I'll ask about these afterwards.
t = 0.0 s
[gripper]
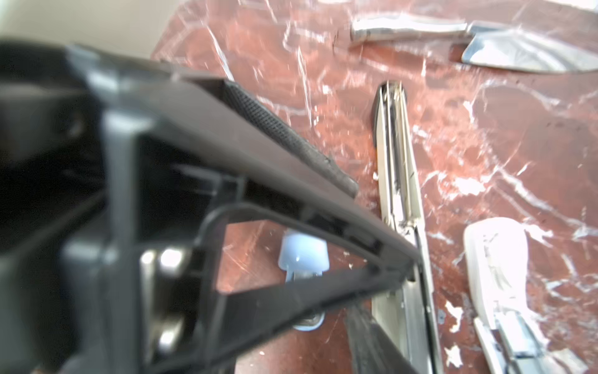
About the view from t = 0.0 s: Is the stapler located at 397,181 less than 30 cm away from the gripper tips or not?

Yes.

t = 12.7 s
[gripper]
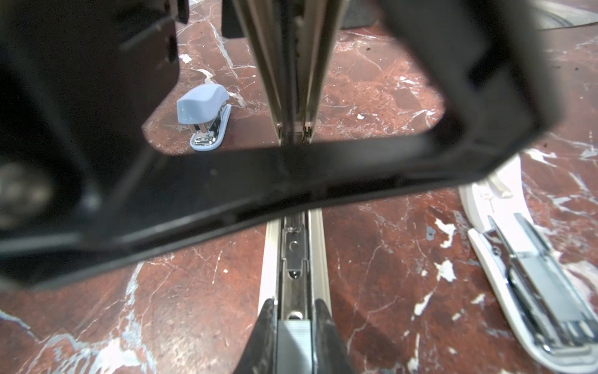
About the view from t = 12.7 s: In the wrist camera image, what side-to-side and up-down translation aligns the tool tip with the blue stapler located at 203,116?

6.5 cm left, 6.0 cm up.

